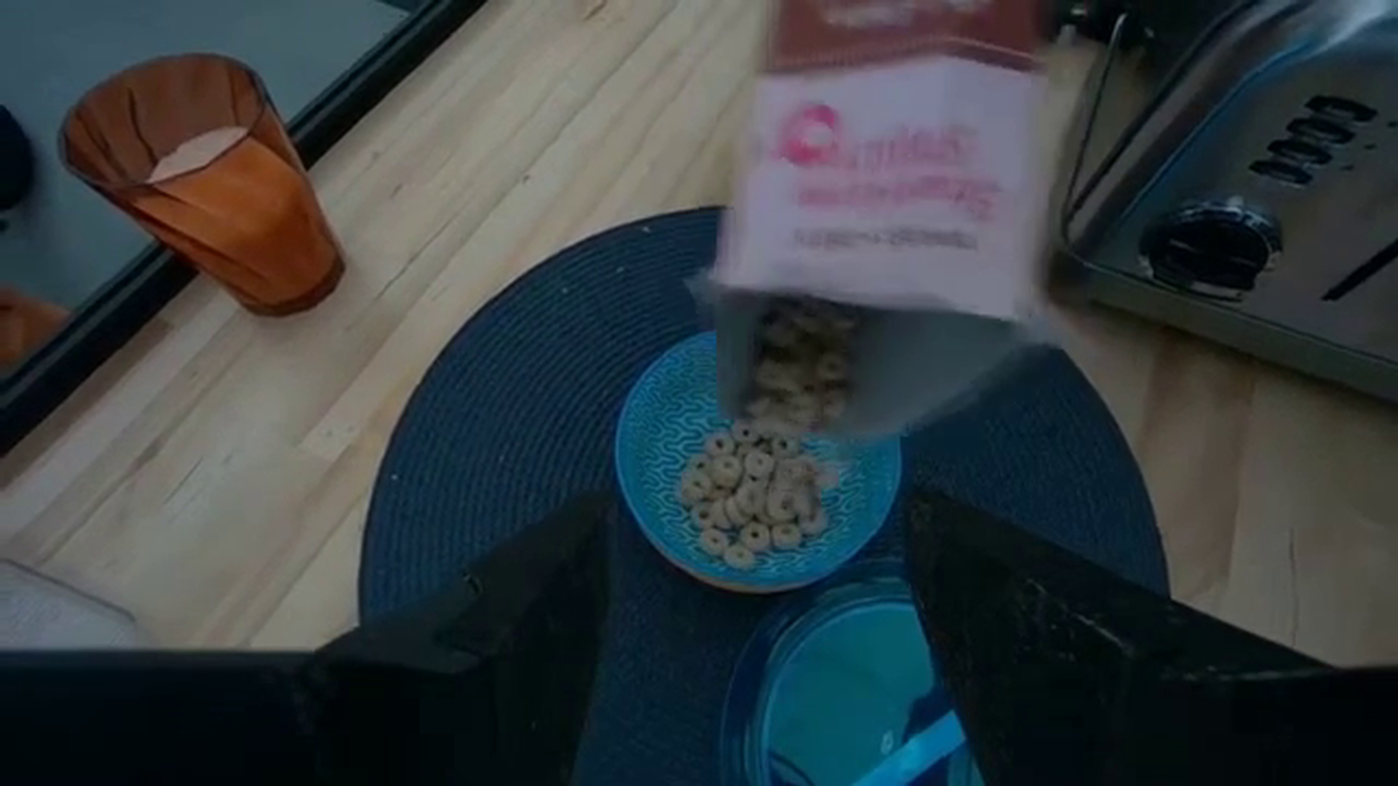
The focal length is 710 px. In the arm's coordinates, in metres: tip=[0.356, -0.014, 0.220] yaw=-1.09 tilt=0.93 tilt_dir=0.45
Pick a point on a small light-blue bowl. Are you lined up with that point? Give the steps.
Small light-blue bowl: pixel (756, 472)
Spot straight below the gripper: (710, 734)
Offset right in the picture ≈ 0.017 m
Offset up in the picture ≈ 0.091 m
Picture right, in the arm's axes = (cos(yaw), sin(yaw)) = (cos(-1.09), sin(-1.09)) = (0.462, -0.887)
Picture up, in the arm's axes = (-sin(yaw), cos(yaw)) = (0.887, 0.462)
Move = offset right × picture right + offset up × picture up = 0.017 × (0.462, -0.887) + 0.091 × (0.887, 0.462) = (0.089, 0.027) m
New position = tip + move = (0.356, -0.014) + (0.089, 0.027) = (0.445, 0.013) m
Distance to move = √(0.089² + 0.027²) = 0.093 m
Lined up (within 0.02 m)? 0.093 ≥ 0.02, so no
